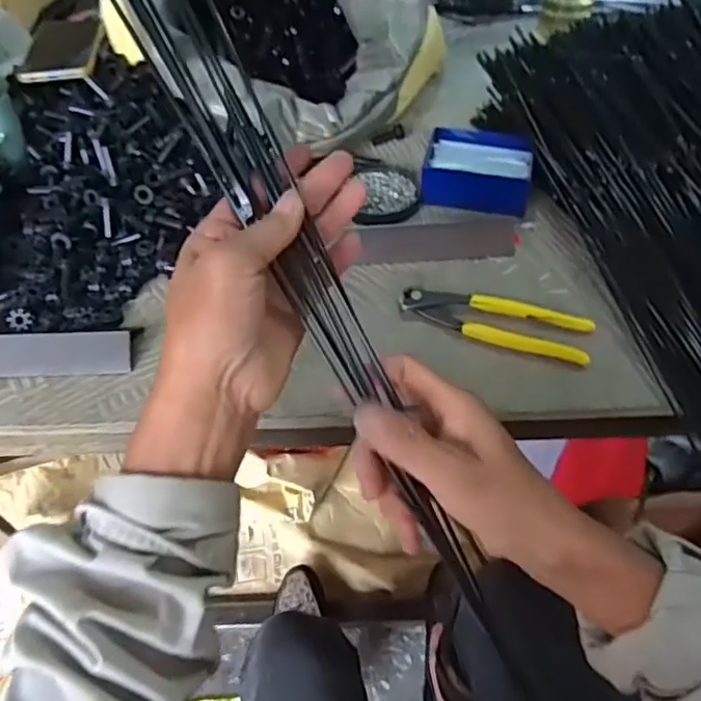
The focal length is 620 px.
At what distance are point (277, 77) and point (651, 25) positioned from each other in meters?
0.433

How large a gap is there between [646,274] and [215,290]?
1.389 feet

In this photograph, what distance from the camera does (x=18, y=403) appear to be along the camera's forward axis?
0.516 m

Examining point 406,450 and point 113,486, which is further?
point 406,450

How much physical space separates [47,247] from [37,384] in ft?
0.474

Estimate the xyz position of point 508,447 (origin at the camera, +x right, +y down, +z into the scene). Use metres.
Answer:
(0.076, 0.046, 0.296)

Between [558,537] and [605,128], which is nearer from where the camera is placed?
[558,537]

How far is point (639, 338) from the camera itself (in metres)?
0.519

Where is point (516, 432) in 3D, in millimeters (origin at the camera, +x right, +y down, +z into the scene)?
(137, 67, 504)

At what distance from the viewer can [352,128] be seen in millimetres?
676

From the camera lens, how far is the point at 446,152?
0.668m

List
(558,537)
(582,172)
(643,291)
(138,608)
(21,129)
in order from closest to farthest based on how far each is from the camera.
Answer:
(138,608)
(558,537)
(643,291)
(582,172)
(21,129)

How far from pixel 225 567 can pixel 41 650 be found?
75 mm

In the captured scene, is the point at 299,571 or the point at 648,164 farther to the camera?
the point at 299,571

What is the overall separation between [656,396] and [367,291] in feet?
0.856

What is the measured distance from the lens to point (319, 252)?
1.044 ft

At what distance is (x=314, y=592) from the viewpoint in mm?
1026

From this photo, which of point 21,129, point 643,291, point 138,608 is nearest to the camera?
point 138,608

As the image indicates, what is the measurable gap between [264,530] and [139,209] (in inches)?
27.17

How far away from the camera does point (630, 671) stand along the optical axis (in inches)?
12.06

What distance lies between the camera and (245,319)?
0.272 m

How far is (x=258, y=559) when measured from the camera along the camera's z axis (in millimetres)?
1119

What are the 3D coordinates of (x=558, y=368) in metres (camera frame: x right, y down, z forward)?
(0.170, 0.014, 0.501)
